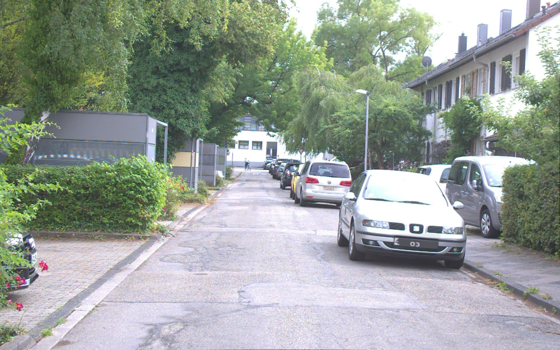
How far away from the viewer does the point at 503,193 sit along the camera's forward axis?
2092 cm

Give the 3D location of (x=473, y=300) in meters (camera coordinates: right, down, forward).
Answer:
(2.29, 1.51, 11.74)

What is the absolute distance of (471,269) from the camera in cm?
1549

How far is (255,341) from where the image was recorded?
832cm

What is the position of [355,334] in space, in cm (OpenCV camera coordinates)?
(69, 144, 890)

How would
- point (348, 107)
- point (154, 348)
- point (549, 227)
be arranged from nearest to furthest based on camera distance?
point (154, 348)
point (549, 227)
point (348, 107)

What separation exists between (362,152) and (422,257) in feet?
135

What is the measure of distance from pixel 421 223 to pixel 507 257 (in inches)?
115

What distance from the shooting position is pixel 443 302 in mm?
11325

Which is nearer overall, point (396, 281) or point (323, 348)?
point (323, 348)

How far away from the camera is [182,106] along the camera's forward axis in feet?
110

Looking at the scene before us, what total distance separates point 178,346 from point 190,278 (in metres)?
4.37

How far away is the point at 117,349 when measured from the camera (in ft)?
26.7

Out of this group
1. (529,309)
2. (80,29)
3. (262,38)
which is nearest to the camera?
(529,309)

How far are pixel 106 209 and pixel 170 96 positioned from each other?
609 inches

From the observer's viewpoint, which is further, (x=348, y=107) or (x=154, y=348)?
(x=348, y=107)

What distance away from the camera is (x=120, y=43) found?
17.9 metres

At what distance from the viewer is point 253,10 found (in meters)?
31.6

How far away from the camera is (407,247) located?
14.7 metres

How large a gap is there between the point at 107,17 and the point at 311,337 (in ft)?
34.1

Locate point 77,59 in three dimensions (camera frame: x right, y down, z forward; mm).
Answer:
(-3536, -1969, 17613)

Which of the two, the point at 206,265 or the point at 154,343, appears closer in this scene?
the point at 154,343

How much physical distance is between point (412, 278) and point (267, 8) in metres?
21.3
